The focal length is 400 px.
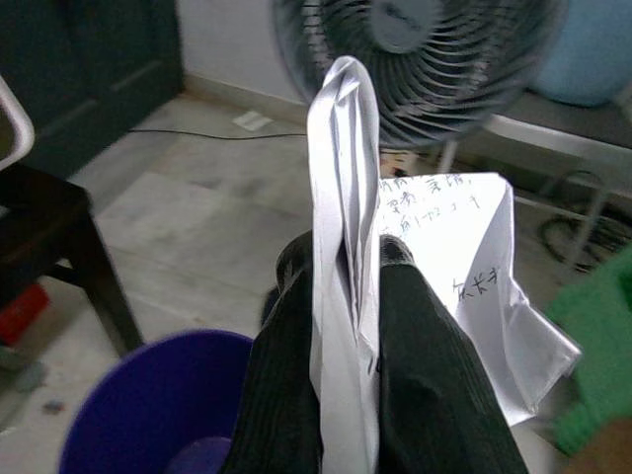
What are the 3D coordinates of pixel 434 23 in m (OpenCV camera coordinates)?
(0.108, -0.194, 0.366)

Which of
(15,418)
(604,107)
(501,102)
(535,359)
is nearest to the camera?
(535,359)

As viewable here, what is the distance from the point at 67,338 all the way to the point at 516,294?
0.957m

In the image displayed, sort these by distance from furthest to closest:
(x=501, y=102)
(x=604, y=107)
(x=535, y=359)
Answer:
1. (x=604, y=107)
2. (x=501, y=102)
3. (x=535, y=359)

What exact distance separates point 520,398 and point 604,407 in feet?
2.634

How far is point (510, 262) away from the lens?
0.434 ft

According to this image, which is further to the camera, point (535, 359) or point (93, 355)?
point (93, 355)

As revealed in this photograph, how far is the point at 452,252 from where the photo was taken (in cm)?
12.8

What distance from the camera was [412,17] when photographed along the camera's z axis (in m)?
0.367

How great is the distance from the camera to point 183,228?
1061mm

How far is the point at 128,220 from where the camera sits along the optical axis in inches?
41.53

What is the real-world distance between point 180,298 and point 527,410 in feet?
2.913

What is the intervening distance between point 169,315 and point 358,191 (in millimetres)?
910

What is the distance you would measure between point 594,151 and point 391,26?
0.727 meters

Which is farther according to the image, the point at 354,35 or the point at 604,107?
the point at 604,107

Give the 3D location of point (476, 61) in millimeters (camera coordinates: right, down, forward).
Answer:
(151, -162, 374)

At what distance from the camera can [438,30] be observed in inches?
14.49

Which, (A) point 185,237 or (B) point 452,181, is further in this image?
(A) point 185,237

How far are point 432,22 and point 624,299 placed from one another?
0.689 meters

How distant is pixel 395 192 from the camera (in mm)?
114

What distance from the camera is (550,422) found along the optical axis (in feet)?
2.733

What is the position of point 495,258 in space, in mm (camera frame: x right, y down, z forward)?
(59, 8, 132)

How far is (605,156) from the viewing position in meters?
0.866
